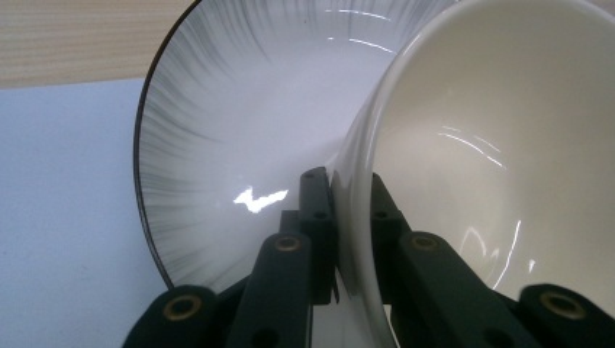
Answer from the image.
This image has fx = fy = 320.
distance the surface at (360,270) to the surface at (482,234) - 7.5 centimeters
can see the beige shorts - N
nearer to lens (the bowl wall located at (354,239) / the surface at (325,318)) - The bowl wall located at (354,239)
